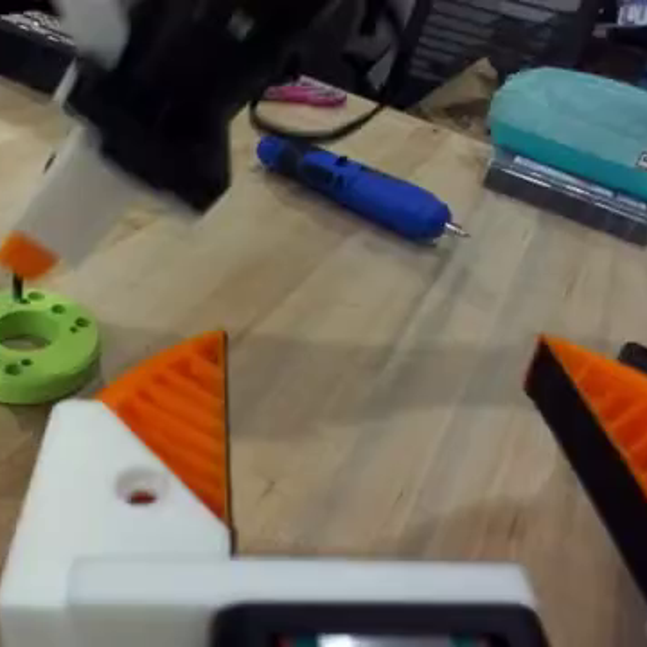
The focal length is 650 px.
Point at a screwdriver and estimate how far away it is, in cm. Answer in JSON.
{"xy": [398, 205], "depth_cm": 60.6}
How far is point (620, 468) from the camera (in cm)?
13.1
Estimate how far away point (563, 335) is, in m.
0.541
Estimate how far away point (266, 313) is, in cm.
48.6
